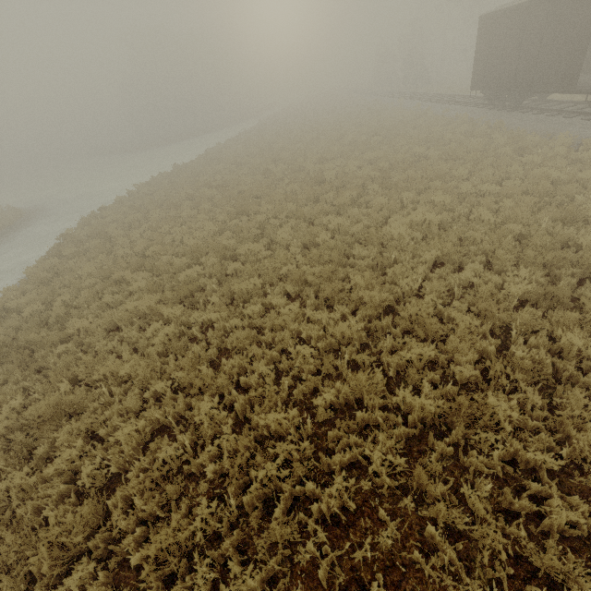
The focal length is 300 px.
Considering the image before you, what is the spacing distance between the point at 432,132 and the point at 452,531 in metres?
19.5

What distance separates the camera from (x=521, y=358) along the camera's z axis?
16.9 feet

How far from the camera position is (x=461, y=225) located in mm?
9195

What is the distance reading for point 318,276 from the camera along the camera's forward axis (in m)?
7.88

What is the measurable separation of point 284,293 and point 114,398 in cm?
473

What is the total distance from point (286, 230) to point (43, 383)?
26.5 ft

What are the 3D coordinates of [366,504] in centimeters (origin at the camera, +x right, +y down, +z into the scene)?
(98, 289, 409)

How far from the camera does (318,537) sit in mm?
3898

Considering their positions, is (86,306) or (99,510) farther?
(86,306)

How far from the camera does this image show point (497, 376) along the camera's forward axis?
4746 millimetres

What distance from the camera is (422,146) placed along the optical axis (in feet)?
54.4

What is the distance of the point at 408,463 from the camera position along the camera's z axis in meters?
4.39

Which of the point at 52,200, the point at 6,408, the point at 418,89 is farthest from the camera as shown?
the point at 418,89

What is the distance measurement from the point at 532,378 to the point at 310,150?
20232 mm

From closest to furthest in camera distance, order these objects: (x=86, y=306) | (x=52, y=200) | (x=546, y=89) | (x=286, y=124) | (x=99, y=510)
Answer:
(x=99, y=510) → (x=86, y=306) → (x=546, y=89) → (x=52, y=200) → (x=286, y=124)

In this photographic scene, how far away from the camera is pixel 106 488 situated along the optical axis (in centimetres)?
498

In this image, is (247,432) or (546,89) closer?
(247,432)

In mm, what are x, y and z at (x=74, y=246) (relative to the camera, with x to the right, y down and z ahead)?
(-10882, -2431, 14539)

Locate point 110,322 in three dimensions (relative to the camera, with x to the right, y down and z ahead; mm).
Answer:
(-5336, 785, 8516)

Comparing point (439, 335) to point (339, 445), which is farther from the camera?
point (439, 335)

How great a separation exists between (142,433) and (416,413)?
15.6 feet
